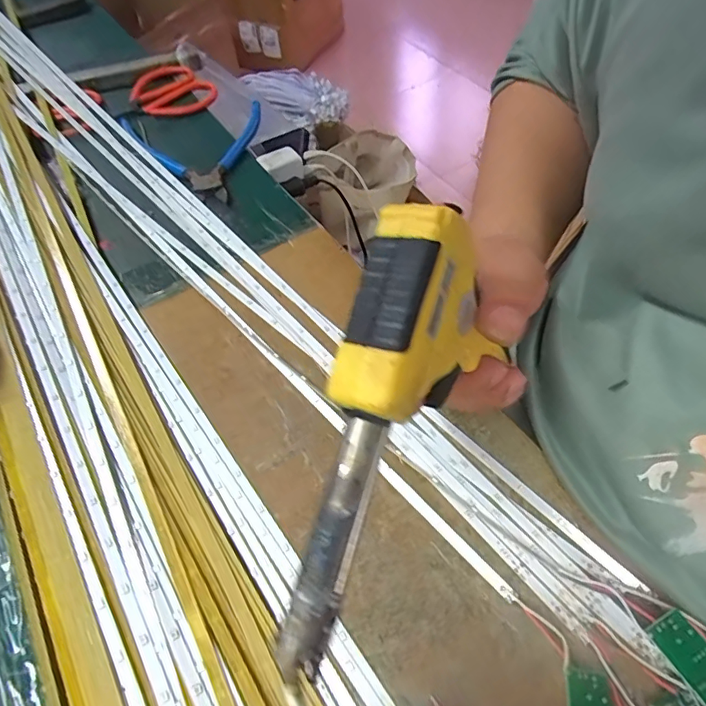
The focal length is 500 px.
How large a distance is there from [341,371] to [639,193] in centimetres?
17.3

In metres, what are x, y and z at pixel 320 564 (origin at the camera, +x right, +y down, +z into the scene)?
(-0.011, 0.071, 0.169)

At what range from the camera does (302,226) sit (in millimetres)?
406

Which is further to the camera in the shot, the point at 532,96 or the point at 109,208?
the point at 109,208

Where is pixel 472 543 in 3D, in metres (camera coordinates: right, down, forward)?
(0.063, 0.100, 0.261)

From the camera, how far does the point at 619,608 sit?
23.0 cm

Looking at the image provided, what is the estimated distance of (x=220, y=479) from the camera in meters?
0.282

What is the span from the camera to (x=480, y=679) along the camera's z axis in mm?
227

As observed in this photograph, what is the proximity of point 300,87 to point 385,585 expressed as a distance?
1156mm

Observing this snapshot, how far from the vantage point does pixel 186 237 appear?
394 mm

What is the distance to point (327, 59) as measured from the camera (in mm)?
1893

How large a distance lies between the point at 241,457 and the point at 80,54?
57.0 cm

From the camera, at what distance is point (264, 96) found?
1079mm

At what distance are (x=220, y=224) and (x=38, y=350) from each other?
6.07 inches

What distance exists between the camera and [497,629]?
0.238 metres

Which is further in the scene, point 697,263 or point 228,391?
point 228,391

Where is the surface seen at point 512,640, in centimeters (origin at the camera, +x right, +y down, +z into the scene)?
(7.6, 13.6, 23.5)

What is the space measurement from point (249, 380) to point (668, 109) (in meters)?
0.261

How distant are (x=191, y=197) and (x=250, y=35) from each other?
5.603 feet

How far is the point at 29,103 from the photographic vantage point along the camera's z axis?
477 mm

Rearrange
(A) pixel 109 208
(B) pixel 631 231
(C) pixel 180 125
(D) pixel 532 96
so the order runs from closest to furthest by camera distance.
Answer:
1. (B) pixel 631 231
2. (D) pixel 532 96
3. (A) pixel 109 208
4. (C) pixel 180 125

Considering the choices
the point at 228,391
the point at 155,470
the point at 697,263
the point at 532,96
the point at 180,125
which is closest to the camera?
the point at 697,263

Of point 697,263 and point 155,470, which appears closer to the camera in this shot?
point 697,263
